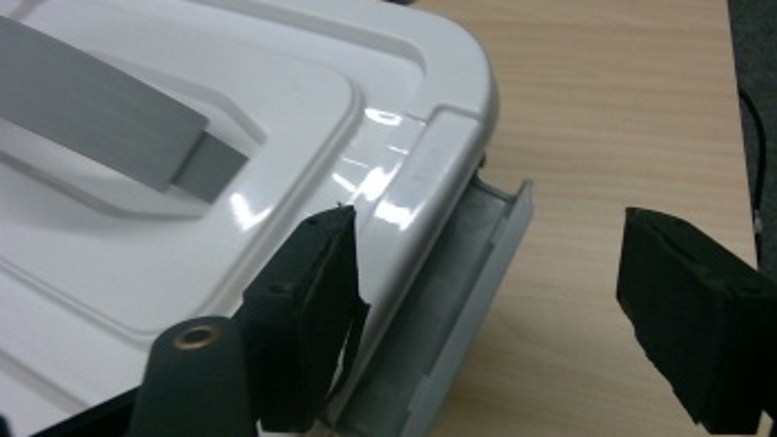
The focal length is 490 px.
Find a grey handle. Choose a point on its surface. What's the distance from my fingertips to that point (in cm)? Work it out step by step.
Where the fingertips would meet: pixel (485, 237), depth ≈ 11.2 cm
Grey handle: pixel (50, 88), depth ≈ 14.3 cm
Ahead = object depth − fingertip depth = 14.3 − 11.2 = 3.1 cm
Right of the fingertips ≈ -12.7 cm
Down from the fingertips ≈ -4.3 cm
Total distance = √(ahead² + right² + down²) = √(3.1² + (-12.7)² + (-4.3)²) = 13.8 cm
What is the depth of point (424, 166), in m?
0.148
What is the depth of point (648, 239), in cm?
8.7
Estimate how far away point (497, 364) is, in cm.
23.5
